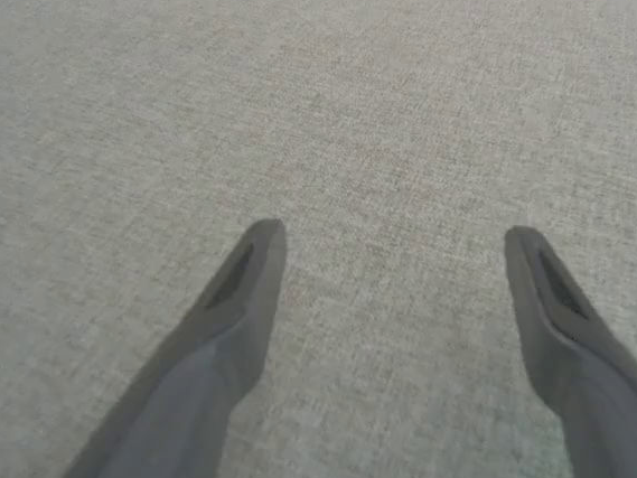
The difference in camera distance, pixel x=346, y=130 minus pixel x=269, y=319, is 5.7 centimeters.
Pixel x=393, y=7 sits 20.5 centimeters from the camera.
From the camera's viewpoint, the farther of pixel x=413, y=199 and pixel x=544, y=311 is pixel x=413, y=199.
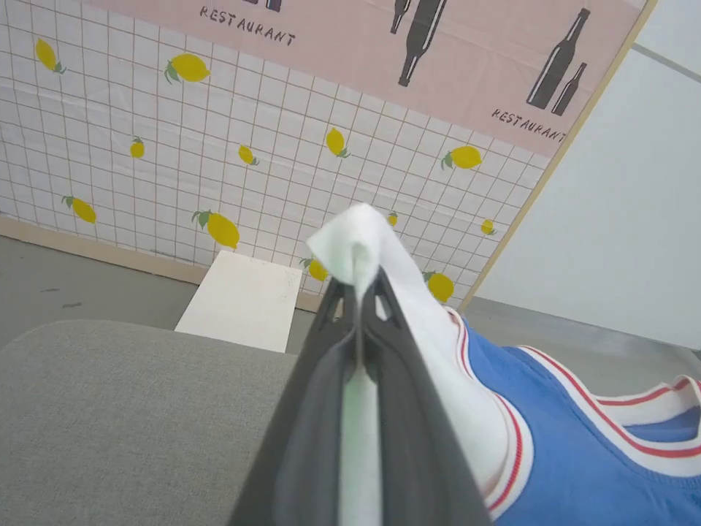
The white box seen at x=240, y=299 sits 79.8 centimeters from the camera.
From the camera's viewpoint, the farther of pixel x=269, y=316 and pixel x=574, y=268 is pixel x=574, y=268.
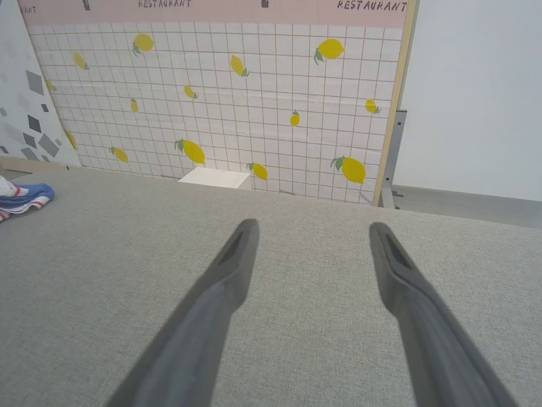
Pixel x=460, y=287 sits 27.7 centimeters from the camera.
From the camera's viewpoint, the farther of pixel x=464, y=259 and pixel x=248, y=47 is pixel x=248, y=47.
